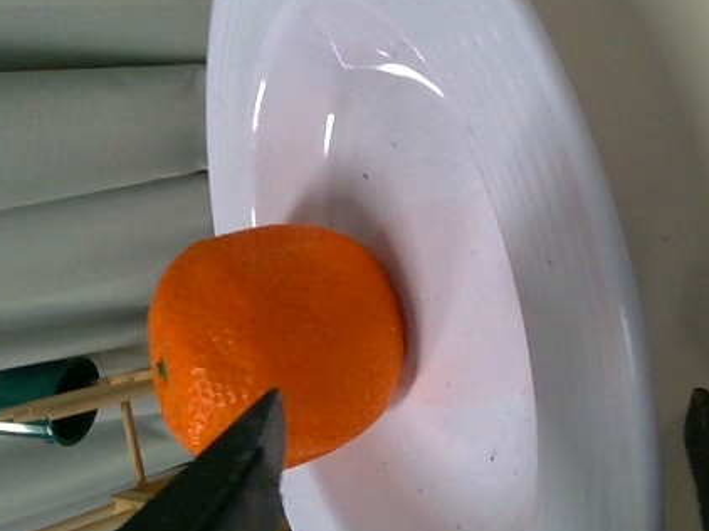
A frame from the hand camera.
Prompt: Determine the distance from point (446,291) to point (432,44). [cm]
Response: 7.8 cm

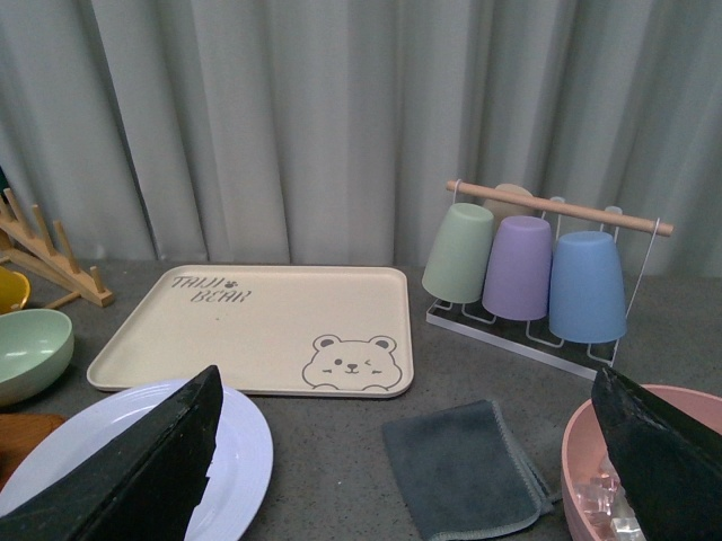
Prompt: Determine the distance from point (72,197) to point (502,422). [cm]
Response: 71.1 cm

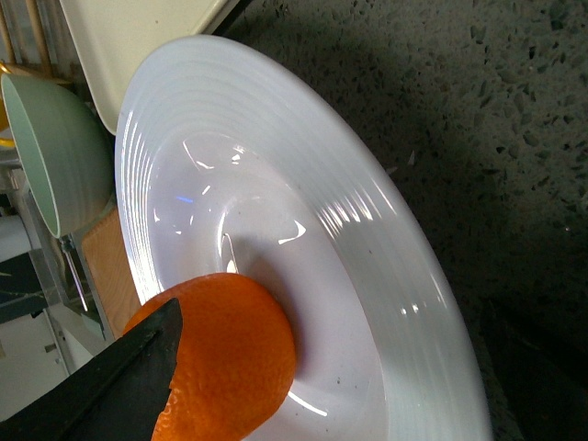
Prompt: Determine the distance from point (161,115) to point (378,313). [cm]
Response: 11.0 cm

